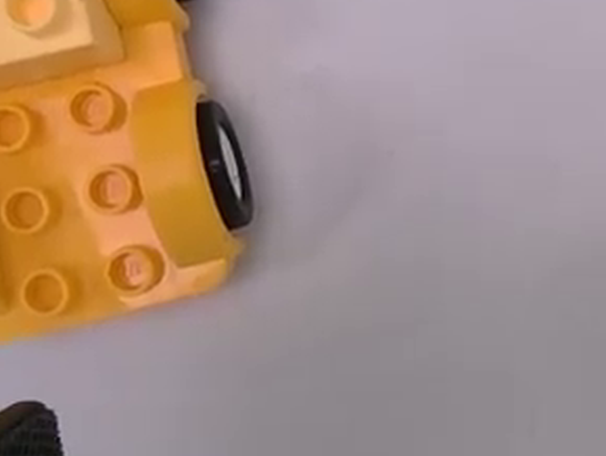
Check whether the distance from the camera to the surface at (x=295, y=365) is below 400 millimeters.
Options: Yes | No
Yes
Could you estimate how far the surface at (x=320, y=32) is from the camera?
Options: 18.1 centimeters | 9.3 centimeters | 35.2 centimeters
18.1 centimeters
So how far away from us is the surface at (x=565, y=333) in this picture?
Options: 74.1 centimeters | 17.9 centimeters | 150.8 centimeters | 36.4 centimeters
17.9 centimeters
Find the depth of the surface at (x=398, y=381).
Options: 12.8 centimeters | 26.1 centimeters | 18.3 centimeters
18.3 centimeters
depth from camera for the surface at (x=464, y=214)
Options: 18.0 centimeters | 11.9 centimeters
18.0 centimeters
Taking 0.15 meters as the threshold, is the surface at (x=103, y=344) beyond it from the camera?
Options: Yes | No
Yes
